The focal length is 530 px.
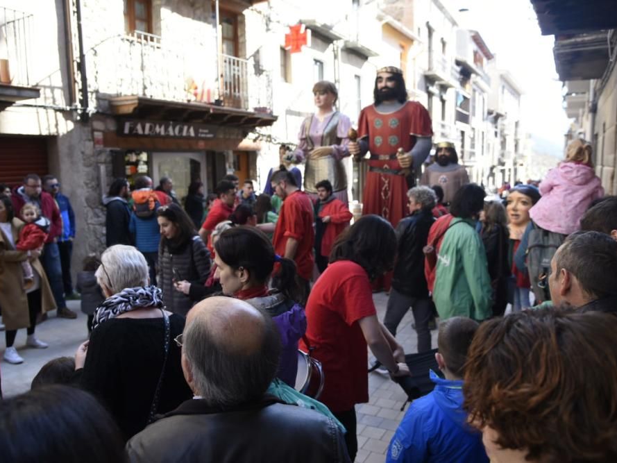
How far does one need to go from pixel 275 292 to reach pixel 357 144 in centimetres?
402

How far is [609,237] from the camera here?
6.66ft

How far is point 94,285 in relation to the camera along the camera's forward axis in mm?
4257

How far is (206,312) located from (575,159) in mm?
3251

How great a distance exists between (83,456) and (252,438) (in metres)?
0.50

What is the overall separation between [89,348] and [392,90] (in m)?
4.93

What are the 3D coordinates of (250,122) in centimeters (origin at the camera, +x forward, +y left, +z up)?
(1261, 138, 257)

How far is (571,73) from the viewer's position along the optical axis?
9.21m

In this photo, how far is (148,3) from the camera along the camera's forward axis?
10373mm

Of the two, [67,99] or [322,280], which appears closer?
[322,280]

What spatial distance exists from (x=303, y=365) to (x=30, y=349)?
4.23m

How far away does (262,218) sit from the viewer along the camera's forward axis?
677cm

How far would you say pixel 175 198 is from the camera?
28.8 ft

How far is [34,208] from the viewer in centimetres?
522

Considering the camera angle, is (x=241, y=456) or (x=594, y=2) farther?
(x=594, y=2)

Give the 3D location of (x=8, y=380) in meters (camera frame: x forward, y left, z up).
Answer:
(4.60, 2.58, -1.28)

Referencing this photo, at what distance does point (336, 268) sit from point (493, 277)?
7.87 ft

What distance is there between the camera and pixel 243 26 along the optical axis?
41.6 ft

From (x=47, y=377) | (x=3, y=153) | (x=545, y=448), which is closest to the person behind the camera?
(x=545, y=448)

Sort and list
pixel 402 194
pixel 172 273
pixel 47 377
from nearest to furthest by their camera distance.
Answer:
pixel 47 377
pixel 172 273
pixel 402 194

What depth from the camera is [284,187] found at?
17.9ft

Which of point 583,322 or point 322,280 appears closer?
point 583,322

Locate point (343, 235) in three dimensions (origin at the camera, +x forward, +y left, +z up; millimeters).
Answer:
(2717, -180, -21)
